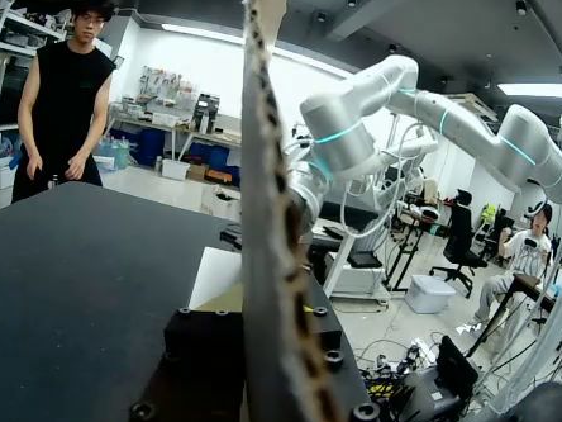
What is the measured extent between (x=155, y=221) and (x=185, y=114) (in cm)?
429.9

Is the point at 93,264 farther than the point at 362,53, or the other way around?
the point at 362,53

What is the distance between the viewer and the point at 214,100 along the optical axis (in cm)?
393.9

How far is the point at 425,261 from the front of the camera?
11.207 feet

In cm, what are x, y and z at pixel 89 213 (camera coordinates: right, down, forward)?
(-41.0, 1.4, 46.9)

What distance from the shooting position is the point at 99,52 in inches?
35.19

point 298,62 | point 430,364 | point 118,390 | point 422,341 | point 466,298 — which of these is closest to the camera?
point 118,390

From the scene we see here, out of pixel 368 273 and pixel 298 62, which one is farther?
pixel 298 62

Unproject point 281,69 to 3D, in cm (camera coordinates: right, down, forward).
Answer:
(5.7, -258.8, 441.4)

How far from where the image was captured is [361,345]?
4.761ft

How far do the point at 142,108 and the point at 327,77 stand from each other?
11.309 ft

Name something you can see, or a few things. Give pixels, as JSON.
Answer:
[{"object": "panel", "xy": [271, 235]}]

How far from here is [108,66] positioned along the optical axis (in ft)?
3.130

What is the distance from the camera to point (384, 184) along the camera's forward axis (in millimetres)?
2039

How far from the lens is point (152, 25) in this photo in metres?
3.686

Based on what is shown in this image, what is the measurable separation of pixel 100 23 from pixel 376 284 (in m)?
2.330

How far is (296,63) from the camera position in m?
4.437

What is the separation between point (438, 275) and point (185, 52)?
544.8 cm
